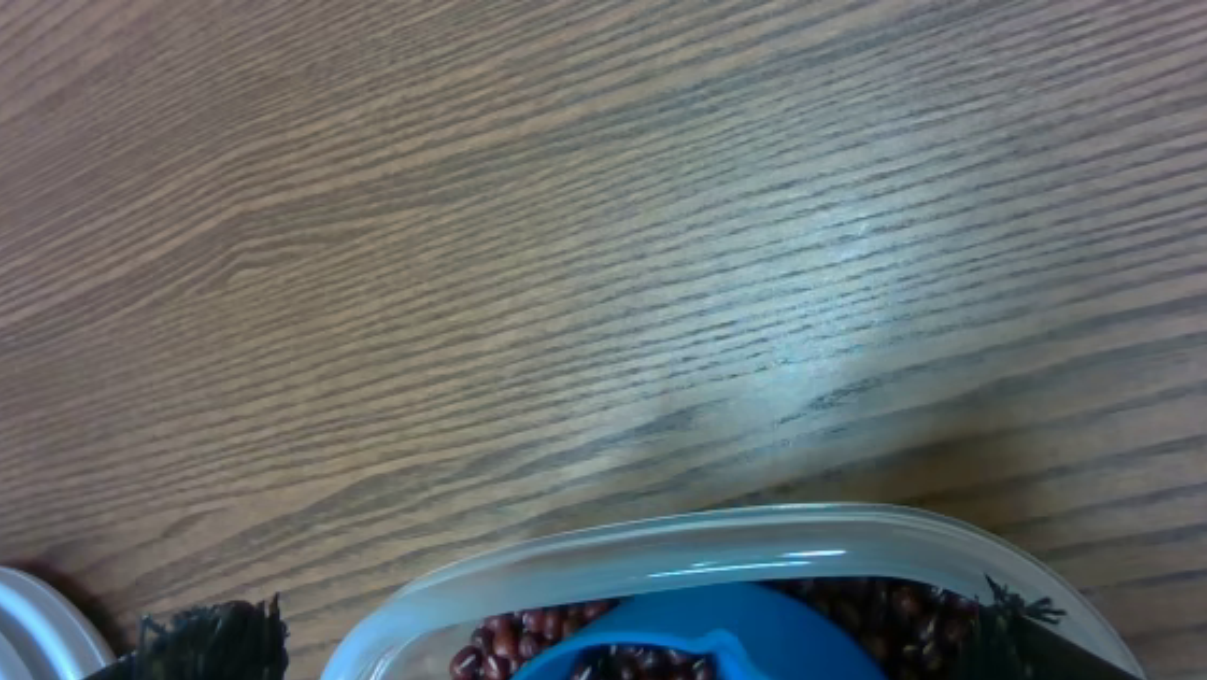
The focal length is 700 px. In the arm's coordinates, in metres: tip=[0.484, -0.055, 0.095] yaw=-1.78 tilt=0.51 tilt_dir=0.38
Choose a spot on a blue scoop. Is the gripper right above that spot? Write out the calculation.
Blue scoop: at (807, 668)
Going straight down, the gripper lands at: (678, 583)
Offset right in the picture ~ 0.022 m
Offset up in the picture ~ -0.013 m
Picture right, in the arm's axes = (cos(yaw), sin(yaw)) = (cos(-1.78), sin(-1.78)) = (-0.208, -0.978)
Picture up, in the arm's axes = (-sin(yaw), cos(yaw)) = (0.978, -0.208)
Move = offset right * picture right + offset up * picture up = 0.022 * (-0.208, -0.978) + (-0.013) * (0.978, -0.208) = (-0.017, -0.019) m
Goal = tip + move = (0.484, -0.055) + (-0.017, -0.019) = (0.467, -0.074) m
Length of the move = sqrt((-0.017)**2 + (-0.019)**2) = 0.025 m
Lined up (within 0.02 m)? 0.025 >= 0.02, so no
